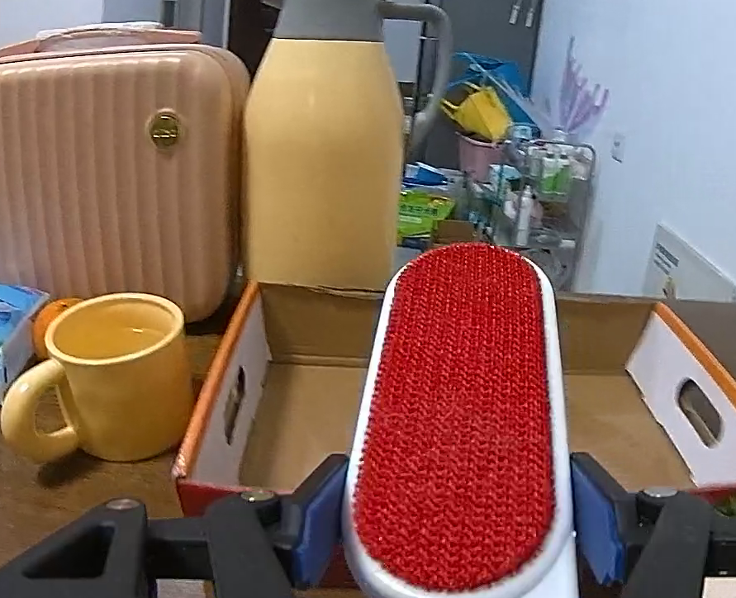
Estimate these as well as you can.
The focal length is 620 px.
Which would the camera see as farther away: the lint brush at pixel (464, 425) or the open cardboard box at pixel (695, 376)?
The open cardboard box.

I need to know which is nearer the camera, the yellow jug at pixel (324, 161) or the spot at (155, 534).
The spot at (155, 534).

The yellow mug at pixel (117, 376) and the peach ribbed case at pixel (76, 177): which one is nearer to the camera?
The yellow mug.

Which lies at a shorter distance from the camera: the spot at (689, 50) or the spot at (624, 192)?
The spot at (689, 50).

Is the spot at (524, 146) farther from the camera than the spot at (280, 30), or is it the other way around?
The spot at (524, 146).

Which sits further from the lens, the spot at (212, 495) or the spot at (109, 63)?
The spot at (109, 63).

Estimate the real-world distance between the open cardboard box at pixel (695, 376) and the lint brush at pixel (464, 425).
About 330mm.

